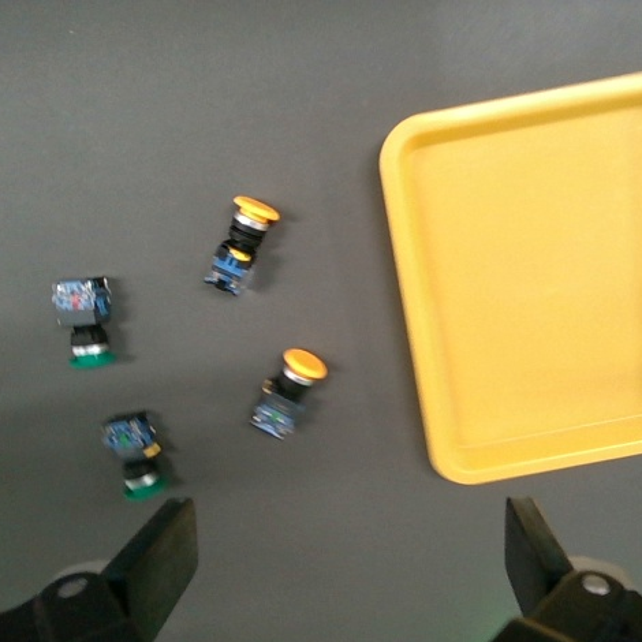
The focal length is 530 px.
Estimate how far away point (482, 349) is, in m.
0.49
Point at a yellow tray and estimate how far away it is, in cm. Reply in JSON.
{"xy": [549, 212], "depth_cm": 46.1}
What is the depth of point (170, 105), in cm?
43.6
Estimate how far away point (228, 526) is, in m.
0.54
